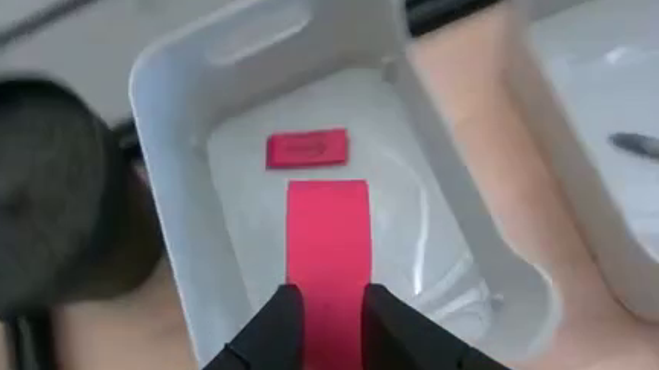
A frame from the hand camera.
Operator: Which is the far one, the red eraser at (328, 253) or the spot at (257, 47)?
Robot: The spot at (257, 47).
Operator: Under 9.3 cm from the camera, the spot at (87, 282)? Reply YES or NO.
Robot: NO.
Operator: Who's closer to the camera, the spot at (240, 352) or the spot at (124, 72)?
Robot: The spot at (240, 352).
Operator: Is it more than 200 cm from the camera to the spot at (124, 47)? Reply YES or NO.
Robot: NO.
